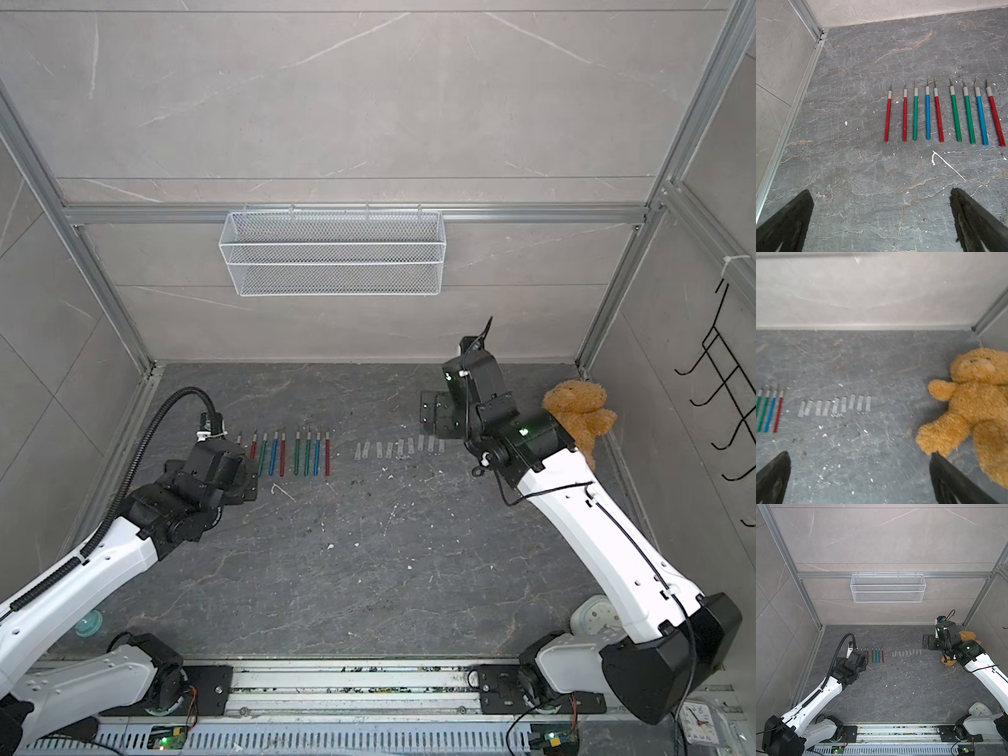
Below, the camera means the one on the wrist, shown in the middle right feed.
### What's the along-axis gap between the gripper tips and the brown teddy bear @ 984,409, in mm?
About 193 millimeters, forward only.

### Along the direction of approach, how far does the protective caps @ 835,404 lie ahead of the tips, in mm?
The protective caps @ 835,404 is 271 millimeters ahead.

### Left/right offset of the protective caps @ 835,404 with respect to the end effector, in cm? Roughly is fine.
From here, 8 centimeters to the left.

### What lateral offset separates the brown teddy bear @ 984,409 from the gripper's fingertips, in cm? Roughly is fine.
Around 27 centimeters to the right.

